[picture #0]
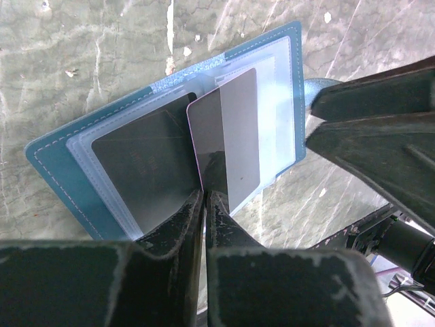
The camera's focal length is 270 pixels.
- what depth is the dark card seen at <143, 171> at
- About 135 mm.
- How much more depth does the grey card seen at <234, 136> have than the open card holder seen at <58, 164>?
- About 52 mm.
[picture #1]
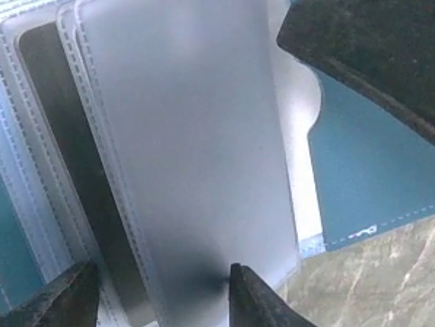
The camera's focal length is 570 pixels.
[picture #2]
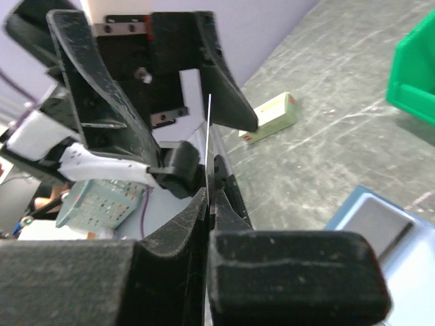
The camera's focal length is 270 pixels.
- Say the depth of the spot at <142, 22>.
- About 220 mm.
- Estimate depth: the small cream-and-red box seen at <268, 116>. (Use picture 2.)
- About 481 mm.
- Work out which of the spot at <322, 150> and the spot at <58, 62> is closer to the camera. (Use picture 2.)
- The spot at <58, 62>.
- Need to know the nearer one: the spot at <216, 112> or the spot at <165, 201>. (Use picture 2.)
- The spot at <216, 112>.
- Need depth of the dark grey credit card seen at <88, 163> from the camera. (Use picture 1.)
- About 138 mm.
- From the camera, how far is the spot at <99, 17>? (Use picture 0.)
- About 104 mm.
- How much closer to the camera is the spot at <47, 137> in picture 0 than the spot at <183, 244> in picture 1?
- 45 mm.
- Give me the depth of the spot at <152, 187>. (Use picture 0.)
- About 141 mm.
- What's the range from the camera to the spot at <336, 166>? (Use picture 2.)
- About 363 mm.
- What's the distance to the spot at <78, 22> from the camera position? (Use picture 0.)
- About 101 mm.
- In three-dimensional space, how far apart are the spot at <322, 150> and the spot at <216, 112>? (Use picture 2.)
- About 211 mm.
